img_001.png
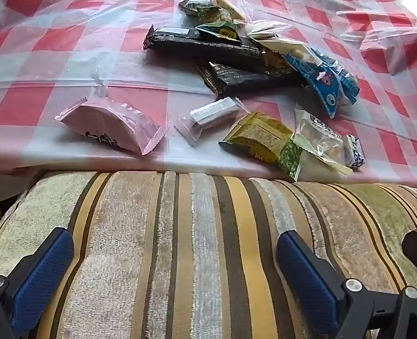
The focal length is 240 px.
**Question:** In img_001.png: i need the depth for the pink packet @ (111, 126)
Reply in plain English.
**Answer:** Seen from the camera, the pink packet @ (111, 126) lies at a depth of 164 millimeters.

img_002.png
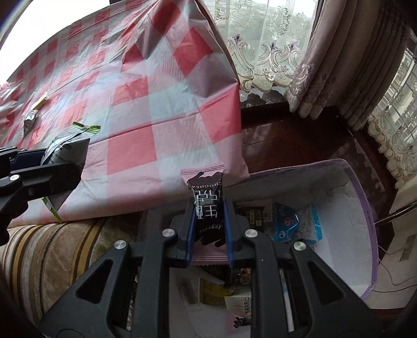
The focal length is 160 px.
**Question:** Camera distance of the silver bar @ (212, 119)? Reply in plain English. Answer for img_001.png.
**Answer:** The silver bar @ (212, 119) is at a depth of 199 millimeters.

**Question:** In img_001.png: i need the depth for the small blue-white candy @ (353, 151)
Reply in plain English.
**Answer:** The small blue-white candy @ (353, 151) appears at a camera distance of 219 millimeters.

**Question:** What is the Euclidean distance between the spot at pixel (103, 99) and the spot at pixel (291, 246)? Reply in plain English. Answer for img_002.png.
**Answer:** distance from the spot at pixel (103, 99) to the spot at pixel (291, 246) is roughly 280 millimeters

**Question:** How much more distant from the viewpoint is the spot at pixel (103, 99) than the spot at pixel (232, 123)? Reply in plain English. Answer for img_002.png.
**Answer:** The extra depth of the spot at pixel (103, 99) over the spot at pixel (232, 123) is 39 millimeters.

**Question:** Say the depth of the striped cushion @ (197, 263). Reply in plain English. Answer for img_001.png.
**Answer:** The distance between the camera and the striped cushion @ (197, 263) comes out to 105 millimeters.

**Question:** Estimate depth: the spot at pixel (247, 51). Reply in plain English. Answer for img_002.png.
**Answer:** Seen from the camera, the spot at pixel (247, 51) lies at a depth of 721 millimeters.

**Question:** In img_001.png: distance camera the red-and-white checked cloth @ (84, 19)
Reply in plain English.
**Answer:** Looking through the camera, the red-and-white checked cloth @ (84, 19) is about 253 millimeters away.

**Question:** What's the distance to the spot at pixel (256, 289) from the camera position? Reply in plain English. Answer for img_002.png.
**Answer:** The distance between the lens and the spot at pixel (256, 289) is 45 millimeters.

